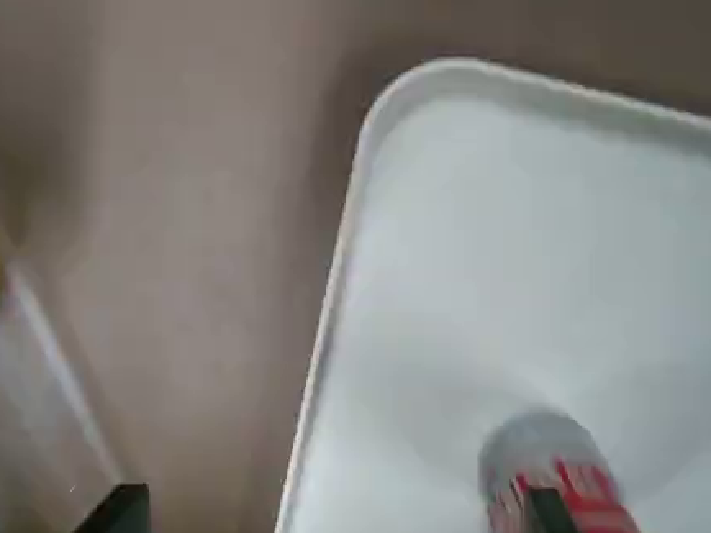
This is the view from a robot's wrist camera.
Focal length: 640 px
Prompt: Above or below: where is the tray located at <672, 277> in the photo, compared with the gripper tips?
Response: above

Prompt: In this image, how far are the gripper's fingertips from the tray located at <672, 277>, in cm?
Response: 15.6

